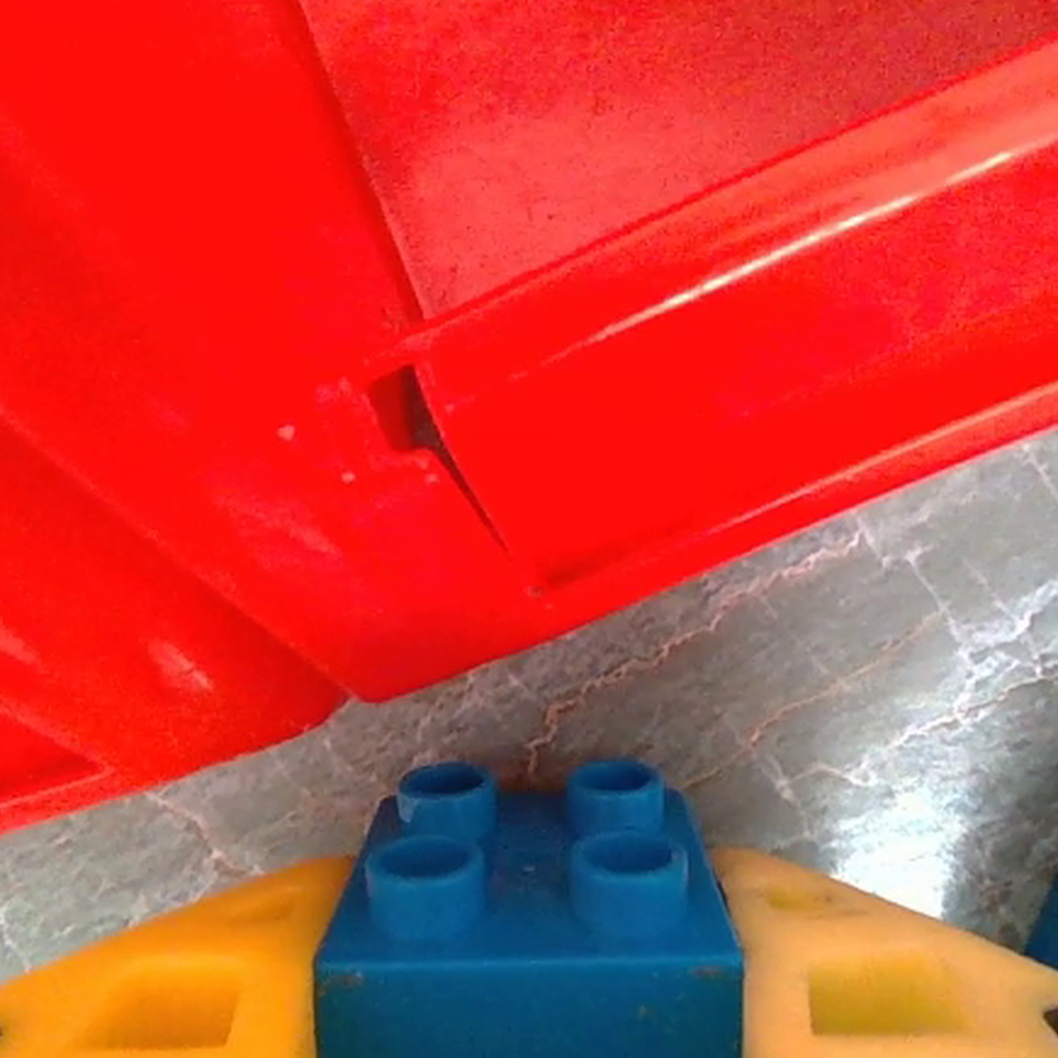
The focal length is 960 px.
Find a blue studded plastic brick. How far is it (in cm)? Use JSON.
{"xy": [529, 961], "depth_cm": 6.9}
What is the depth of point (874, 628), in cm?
9.6
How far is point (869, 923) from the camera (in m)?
0.07
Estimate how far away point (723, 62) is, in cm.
8.7
